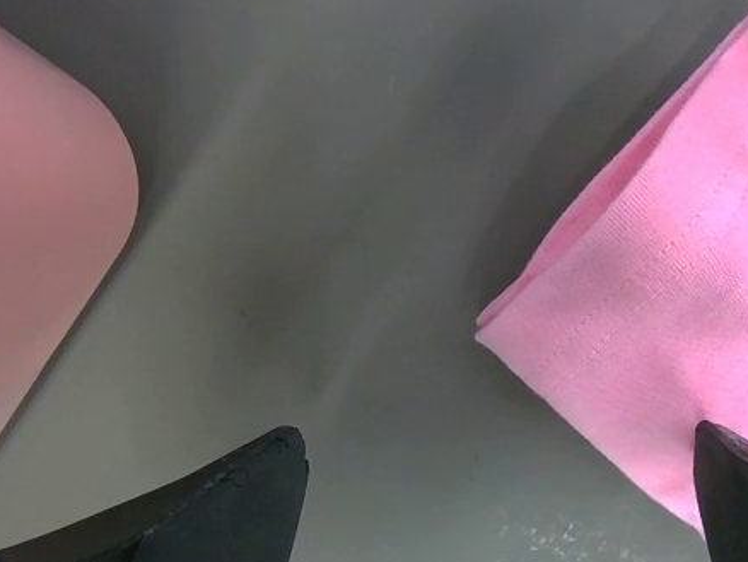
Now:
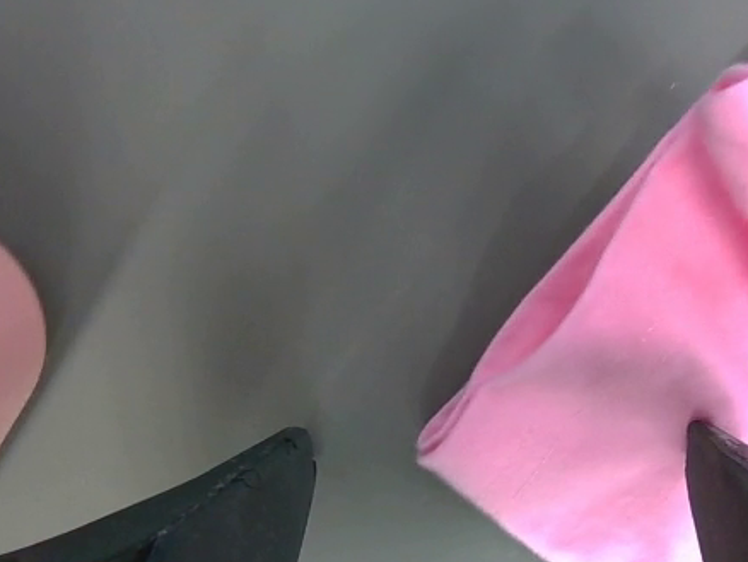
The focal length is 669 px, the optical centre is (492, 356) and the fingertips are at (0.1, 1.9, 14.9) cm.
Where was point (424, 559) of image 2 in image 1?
[477, 439]
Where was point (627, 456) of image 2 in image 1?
[672, 353]
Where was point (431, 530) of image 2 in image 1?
[484, 409]
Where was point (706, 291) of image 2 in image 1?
out of view
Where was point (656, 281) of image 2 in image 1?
[714, 163]
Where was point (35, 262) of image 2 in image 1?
[133, 128]
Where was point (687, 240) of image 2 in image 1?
out of view
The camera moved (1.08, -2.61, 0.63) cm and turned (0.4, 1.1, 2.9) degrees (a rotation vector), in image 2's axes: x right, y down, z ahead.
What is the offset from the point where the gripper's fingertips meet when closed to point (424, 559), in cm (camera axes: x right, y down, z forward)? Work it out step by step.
Same point in image 1: (477, 439)
Lens distortion: small
With the camera's turn undone = (477, 439) rotated by (-0.4, -1.1, -2.9) degrees = (468, 445)
Parallax in y = 445 - 559 = -114 px
Pixels from centre = 445 - 356 = 89 px
Depth = (focal length * move down - pixels from centre * move ahead) / parallax = (669 * (-2.61) - 89 * 0.63) / (-114) = (-1746.09 - 56.07) / (-114) = -1802.16 / (-114) = 15.8 cm
Right of the camera = (x - centre x) * depth / focal length = (424 - 492) * 15.8 / 669 = -1.6 cm
Down from the camera = (y - centre y) * depth / focal length = (559 - 356) * 15.8 / 669 = 4.8 cm
Offset = (right, down, depth) - fingertips = (-1.6, 4.8, 15.8) - (0.1, 1.9, 14.9) = (-1.7, 2.9, 0.9) cm
Between the fingers? no
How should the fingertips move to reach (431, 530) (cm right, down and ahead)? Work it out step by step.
Same point in image 1: (484, 409)
Lens distortion: small
With the camera's turn undone = (484, 409) rotated by (-0.4, -1.1, -2.9) degrees = (474, 414)
Parallax in y = 414 - 530 = -116 px
Pixels from centre = 414 - 356 = 58 px
Depth = (focal length * move down - pixels from centre * move ahead) / parallax = (669 * (-2.61) - 58 * 0.63) / (-116) = (-1746.09 - 36.54) / (-116) = -1782.63 / (-116) = 15.4 cm
Right of the camera = (x - centre x) * depth / focal length = (431 - 492) * 15.4 / 669 = -1.4 cm
Down from the camera = (y - centre y) * depth / focal length = (530 - 356) * 15.4 / 669 = 4.0 cm
Offset = (right, down, depth) - fingertips = (-1.4, 4.0, 15.4) - (0.1, 1.9, 14.9) = (-1.5, 2.1, 0.5) cm
Between the fingers? maybe
